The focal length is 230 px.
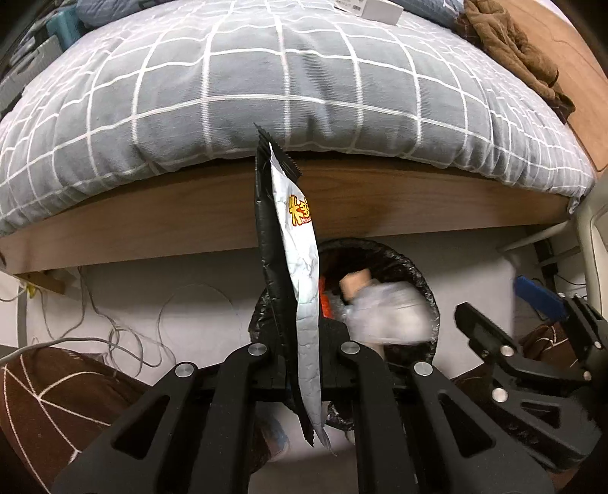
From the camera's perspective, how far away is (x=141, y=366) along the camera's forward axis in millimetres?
459

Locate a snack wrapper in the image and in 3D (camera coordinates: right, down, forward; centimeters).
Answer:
[294,243], at (-0.2, -0.2, 7.0)

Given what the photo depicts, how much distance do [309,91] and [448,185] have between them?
205 mm

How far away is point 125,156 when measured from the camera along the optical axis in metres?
0.112

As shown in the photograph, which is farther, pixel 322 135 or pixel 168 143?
pixel 322 135

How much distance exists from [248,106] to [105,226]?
0.739ft

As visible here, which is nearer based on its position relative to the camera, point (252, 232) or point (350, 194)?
point (350, 194)

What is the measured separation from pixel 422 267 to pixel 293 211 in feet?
2.181

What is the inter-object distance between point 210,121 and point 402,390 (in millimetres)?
155

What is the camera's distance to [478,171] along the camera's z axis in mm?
182

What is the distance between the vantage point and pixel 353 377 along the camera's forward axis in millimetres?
68

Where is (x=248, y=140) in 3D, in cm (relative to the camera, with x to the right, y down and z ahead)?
(-3.2, -6.6, 12.8)

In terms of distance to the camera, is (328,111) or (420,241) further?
(420,241)

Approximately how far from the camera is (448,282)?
625mm

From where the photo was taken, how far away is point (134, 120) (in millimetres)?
100

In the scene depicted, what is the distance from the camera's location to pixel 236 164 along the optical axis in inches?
6.90

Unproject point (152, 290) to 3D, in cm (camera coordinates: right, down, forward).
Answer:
(-40.4, 11.0, 53.2)

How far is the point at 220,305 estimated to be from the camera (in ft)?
1.784
